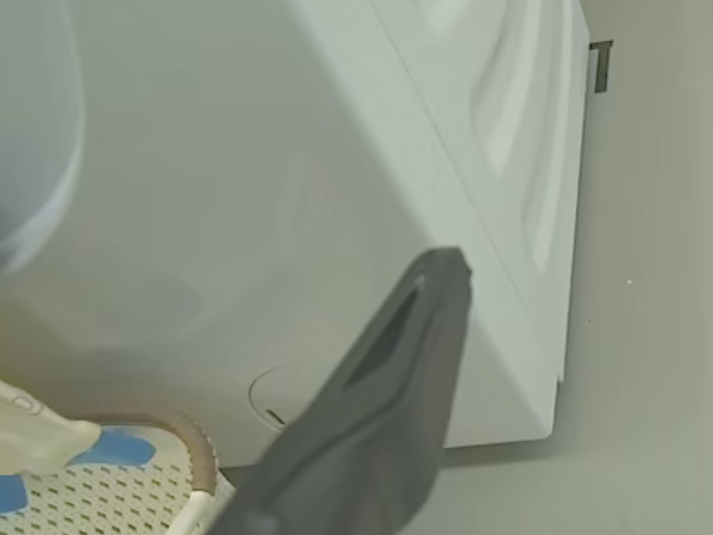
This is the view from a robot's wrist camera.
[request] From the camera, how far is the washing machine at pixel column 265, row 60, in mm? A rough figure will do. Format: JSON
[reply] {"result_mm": 330}
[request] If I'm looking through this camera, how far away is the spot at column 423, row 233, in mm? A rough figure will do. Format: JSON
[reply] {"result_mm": 393}
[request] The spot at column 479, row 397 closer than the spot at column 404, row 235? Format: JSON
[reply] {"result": false}
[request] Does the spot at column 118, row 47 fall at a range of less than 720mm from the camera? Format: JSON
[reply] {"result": true}
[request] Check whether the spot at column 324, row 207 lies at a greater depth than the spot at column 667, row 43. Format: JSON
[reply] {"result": false}
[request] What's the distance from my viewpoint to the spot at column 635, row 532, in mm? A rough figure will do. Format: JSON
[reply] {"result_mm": 493}
